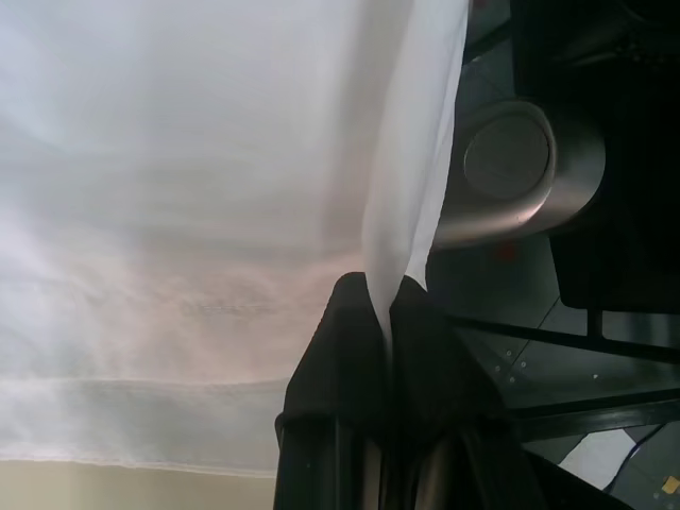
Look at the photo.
Query: Taking 55cm as the threshold, is the surface at <473, 170> beyond it from the camera?
Result: no
Query: Taking 9cm as the threshold, is the surface at <407, 414> beyond it from the camera?
Result: no
Query: Taking 60cm as the threshold, is the surface at <554, 146> beyond it from the camera?
Result: no
Query: Taking 29cm as the threshold, is the surface at <65, 254> beyond it from the camera?
Result: no
Query: Taking 20cm as the threshold, is the surface at <163, 349> beyond it from the camera?
Result: no
Query: Taking 59cm as the threshold, is the surface at <488, 225> beyond it from the camera?
Result: no
